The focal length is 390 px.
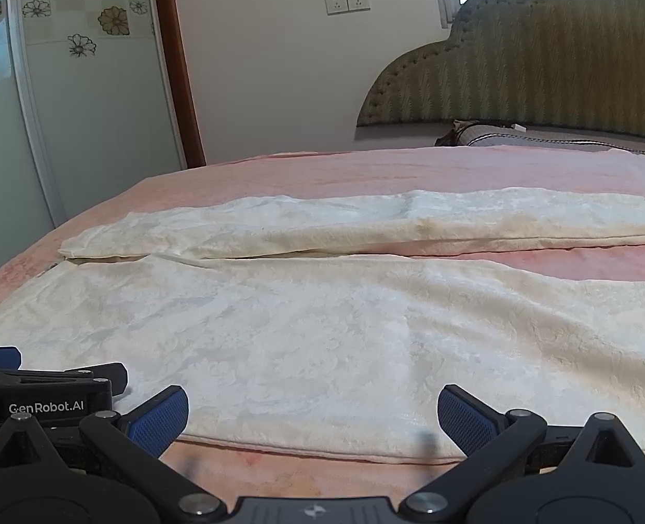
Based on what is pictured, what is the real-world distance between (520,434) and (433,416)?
10.9 cm

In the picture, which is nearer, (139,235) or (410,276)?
(410,276)

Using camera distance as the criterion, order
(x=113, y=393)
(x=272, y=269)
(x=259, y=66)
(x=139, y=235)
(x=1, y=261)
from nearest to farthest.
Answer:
(x=113, y=393)
(x=272, y=269)
(x=139, y=235)
(x=1, y=261)
(x=259, y=66)

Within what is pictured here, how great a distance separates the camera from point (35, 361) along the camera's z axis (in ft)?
0.821

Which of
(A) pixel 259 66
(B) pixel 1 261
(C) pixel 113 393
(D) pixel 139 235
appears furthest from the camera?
(A) pixel 259 66

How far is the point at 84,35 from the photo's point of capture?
1.011 m

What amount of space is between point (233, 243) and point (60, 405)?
25.5 cm

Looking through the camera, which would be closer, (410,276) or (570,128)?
(410,276)

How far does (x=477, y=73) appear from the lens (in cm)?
129.8

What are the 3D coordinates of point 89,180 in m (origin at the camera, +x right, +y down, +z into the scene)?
(-0.786, -0.296, 1.133)

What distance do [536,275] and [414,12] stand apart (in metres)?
1.452

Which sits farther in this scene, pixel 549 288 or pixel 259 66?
pixel 259 66

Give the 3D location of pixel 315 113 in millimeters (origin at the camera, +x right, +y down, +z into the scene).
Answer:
(-29, -632, 1565)

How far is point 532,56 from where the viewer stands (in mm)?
1202

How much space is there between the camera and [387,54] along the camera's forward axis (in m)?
1.388

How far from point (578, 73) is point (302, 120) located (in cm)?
118.7

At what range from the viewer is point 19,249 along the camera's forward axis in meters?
0.832

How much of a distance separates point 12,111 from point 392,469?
3.944ft

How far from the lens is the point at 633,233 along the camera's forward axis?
0.330 meters

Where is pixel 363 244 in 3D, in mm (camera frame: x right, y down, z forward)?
(37, -17, 353)

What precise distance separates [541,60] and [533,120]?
10.21 inches

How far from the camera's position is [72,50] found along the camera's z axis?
975mm

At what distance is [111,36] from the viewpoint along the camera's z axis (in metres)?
1.145
